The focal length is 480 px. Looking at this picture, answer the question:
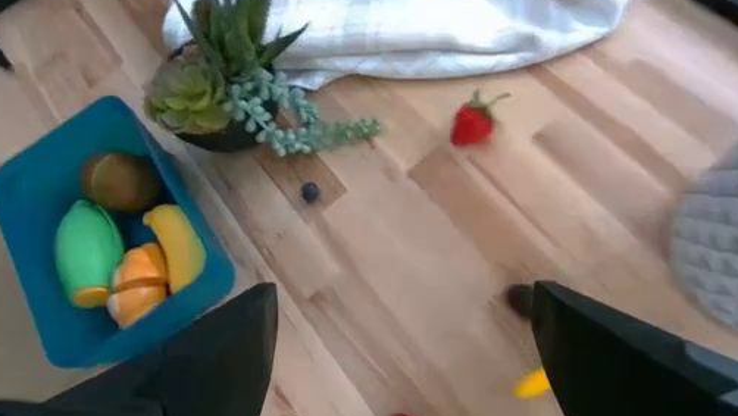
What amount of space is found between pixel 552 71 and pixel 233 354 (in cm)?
39.0

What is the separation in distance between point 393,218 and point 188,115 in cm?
17.3

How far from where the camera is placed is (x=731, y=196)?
0.254 metres

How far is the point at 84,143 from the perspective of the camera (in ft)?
1.292

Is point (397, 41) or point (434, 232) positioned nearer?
point (434, 232)

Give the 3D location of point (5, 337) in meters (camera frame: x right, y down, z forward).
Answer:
(-0.307, 0.109, 0.393)

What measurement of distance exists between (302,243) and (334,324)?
0.070m

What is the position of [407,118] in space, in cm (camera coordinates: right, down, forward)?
(3.3, -7.5, 40.5)

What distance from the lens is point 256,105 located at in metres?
0.362

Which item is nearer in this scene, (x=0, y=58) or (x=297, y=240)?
(x=297, y=240)

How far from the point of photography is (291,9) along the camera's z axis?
1.423 ft

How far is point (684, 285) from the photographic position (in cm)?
31.9

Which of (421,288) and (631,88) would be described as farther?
(631,88)

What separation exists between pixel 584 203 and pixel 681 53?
0.154 meters

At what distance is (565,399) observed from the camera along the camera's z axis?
9.1 centimetres

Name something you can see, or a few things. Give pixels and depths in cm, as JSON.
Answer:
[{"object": "strawberry", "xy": [472, 125], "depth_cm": 36.9}, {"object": "spiky green plant", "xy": [231, 72], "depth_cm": 35.7}]

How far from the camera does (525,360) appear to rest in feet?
1.057

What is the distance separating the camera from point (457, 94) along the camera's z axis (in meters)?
0.405
